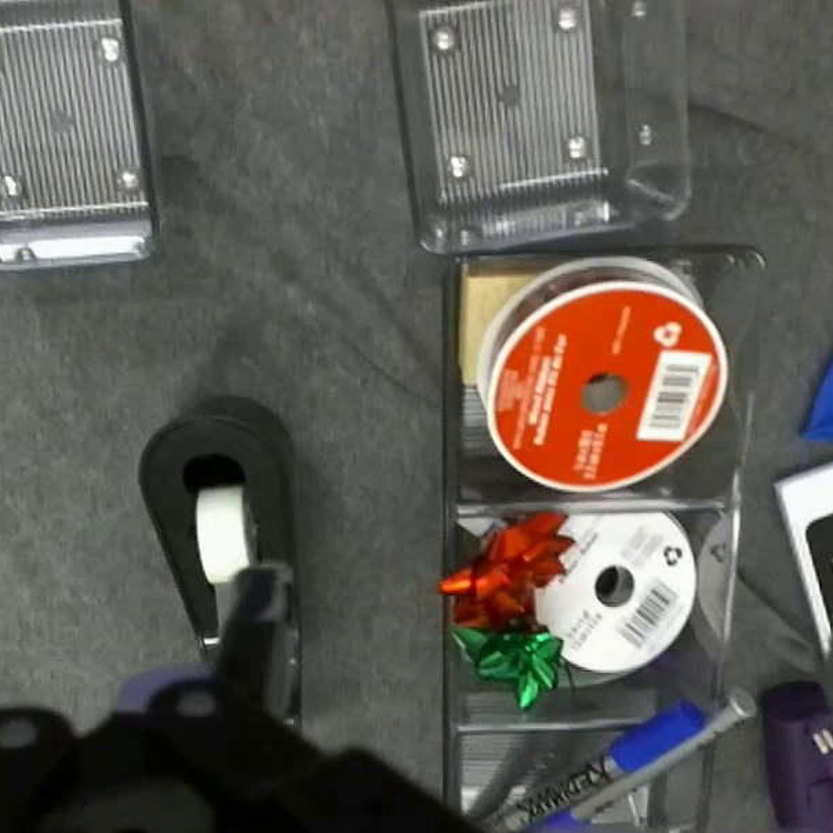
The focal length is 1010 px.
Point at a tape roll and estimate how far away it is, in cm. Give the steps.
Location: (225, 519)
Opposite edges: (222, 486), (228, 583)
Size in the image = √((228 − 222)² + (583 − 486)²) = 97 px
Actual size ≈ 4.2 cm
Distance = focal length × actual size / size in the image = 1010 × 4.2 / 97 = 43.7 cm
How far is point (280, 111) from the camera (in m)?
0.429
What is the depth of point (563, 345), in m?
0.407
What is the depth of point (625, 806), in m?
0.550
